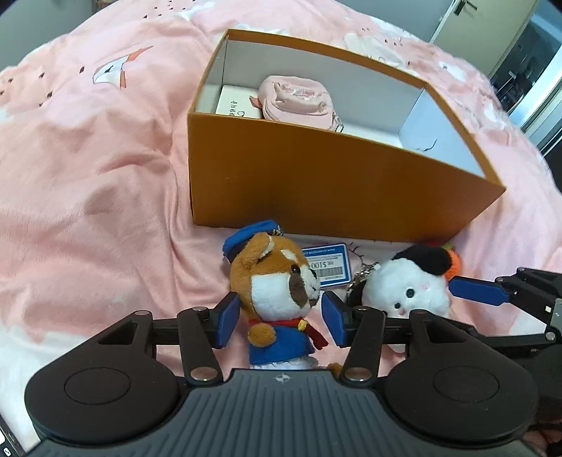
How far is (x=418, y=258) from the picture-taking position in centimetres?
20.2

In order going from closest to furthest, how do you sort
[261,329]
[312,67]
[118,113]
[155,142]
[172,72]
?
1. [261,329]
2. [118,113]
3. [155,142]
4. [172,72]
5. [312,67]

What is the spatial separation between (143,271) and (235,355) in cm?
9.4

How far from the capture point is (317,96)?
29.3 centimetres

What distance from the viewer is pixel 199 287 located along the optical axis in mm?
199

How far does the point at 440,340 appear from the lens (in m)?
0.073

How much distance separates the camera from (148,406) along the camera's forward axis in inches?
1.75

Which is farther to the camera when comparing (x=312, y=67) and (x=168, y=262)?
(x=312, y=67)

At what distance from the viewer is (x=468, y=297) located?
0.177 metres

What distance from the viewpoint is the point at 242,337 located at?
0.193 metres

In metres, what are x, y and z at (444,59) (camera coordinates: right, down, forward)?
(0.729, -0.784, 0.802)

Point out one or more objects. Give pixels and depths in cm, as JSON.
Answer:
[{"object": "white card", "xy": [237, 102], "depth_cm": 29.4}, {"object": "orange box", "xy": [334, 190], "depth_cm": 19.9}, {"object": "pink pouch", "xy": [299, 97], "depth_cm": 28.1}, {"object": "blue sailor suit", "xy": [280, 344], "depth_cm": 14.6}]

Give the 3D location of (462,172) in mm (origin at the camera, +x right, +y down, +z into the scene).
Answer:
(153, -53, 179)

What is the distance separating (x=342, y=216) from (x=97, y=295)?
20.3cm

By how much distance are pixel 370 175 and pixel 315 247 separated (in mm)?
85

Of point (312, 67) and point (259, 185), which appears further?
point (312, 67)

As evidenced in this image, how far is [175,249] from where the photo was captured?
205 millimetres

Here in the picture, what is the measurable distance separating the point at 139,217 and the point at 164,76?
0.638 ft
